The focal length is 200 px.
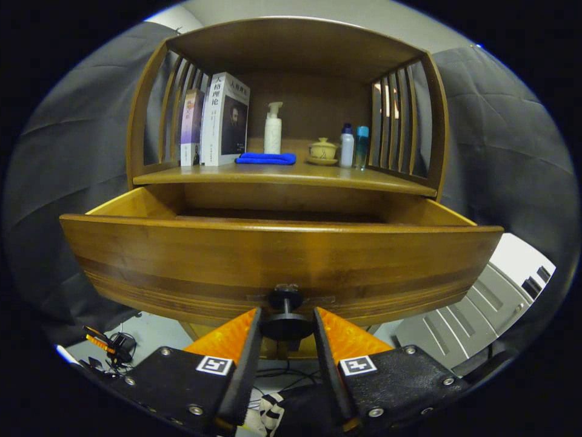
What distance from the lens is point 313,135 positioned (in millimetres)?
571

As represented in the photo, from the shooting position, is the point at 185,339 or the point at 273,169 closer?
the point at 273,169

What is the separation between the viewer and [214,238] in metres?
0.13

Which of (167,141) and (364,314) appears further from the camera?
(167,141)

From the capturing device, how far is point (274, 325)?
0.11 m

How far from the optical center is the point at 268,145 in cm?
48.1

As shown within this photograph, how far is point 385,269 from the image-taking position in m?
0.15

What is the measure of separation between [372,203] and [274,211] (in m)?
0.24

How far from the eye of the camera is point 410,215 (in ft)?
1.10

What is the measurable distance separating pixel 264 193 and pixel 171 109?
0.34 meters

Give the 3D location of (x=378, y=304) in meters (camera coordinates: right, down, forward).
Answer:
(0.088, 0.096, 0.166)

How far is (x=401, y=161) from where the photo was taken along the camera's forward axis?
0.40 meters

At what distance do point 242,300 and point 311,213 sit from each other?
34.1cm

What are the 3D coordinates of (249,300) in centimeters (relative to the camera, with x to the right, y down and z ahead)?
(-3.5, 8.0, 15.4)

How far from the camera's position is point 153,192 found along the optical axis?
29.9 cm

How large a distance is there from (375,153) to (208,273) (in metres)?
0.59

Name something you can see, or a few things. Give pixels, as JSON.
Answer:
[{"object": "knob", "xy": [286, 312]}, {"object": "cabinet", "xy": [285, 103]}]

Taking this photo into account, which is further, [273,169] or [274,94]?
[274,94]
